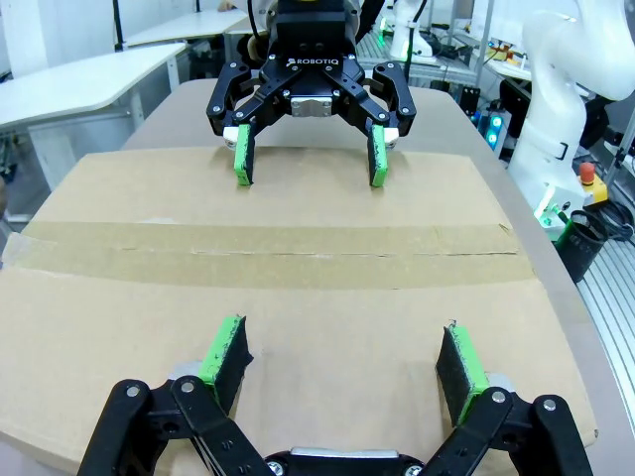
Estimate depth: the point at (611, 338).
42.4 centimetres
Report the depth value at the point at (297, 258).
19.6 centimetres
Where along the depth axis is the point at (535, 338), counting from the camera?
15.0 centimetres
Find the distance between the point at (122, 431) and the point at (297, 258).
13.5 centimetres
